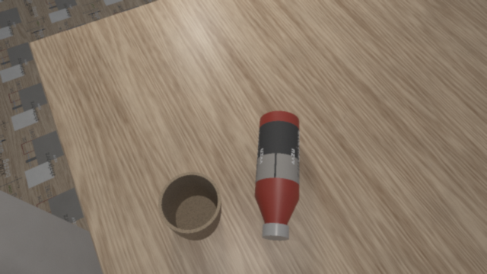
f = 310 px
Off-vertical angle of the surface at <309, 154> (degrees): 90
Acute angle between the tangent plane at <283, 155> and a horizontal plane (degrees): 7
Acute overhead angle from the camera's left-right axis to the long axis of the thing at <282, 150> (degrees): 85
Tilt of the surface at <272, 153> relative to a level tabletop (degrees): 21
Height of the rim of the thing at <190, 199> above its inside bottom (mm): 64
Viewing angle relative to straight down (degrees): 28
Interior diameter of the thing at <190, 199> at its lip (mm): 58
